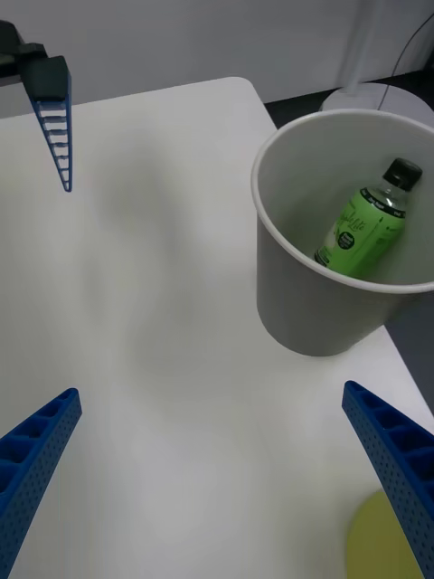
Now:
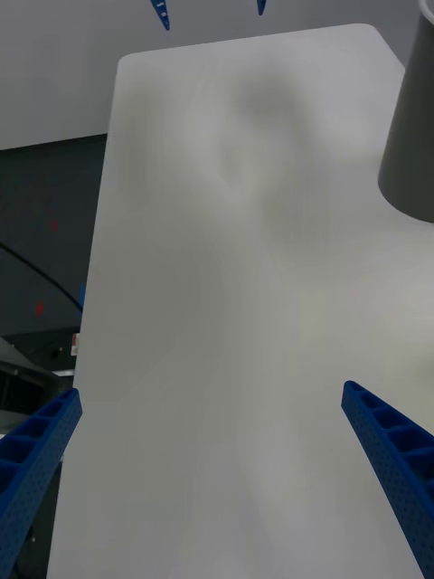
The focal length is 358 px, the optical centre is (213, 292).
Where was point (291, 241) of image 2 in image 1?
[164, 400]
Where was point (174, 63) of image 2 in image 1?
[28, 140]
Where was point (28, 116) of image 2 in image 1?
out of view
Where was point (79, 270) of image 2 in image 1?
out of view
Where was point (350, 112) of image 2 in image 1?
[226, 204]
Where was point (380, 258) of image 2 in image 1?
[259, 412]
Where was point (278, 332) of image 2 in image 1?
[151, 537]
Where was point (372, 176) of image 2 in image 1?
[250, 296]
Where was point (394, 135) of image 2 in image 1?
[259, 279]
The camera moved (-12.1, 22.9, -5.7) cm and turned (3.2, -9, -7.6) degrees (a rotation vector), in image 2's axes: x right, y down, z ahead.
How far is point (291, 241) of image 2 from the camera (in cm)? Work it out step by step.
Match in image 1: (164, 400)
Lens distortion: small
With the camera's turn undone = (164, 400) rotated by (-3.2, 9, 7.6) degrees = (205, 417)
Parallax in y = 417 − 241 = 176 px
Pixels from centre = 417 − 292 = 125 px
Depth = (focal length × move down − pixels from centre × move ahead) ÷ parallax = (358 × 22.9 − 125 × (-5.7)) ÷ 176 = (8198.2 − (-712.5)) ÷ 176 = 8910.7 ÷ 176 = 50.6 cm
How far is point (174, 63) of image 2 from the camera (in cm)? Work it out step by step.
Match in image 1: (28, 140)
Lens distortion: small
With the camera's turn undone = (28, 140) rotated by (-3.2, 9, 7.6) degrees = (116, 154)
Parallax in y = 154 − 63 = 91 px
Pixels from centre = 154 − 292 = -138 px
Depth = (focal length × move down − pixels from centre × move ahead) ÷ parallax = (358 × 22.9 − (-138) × (-5.7)) ÷ 91 = (8198.2 − 786.6) ÷ 91 = 7411.6 ÷ 91 = 81.4 cm
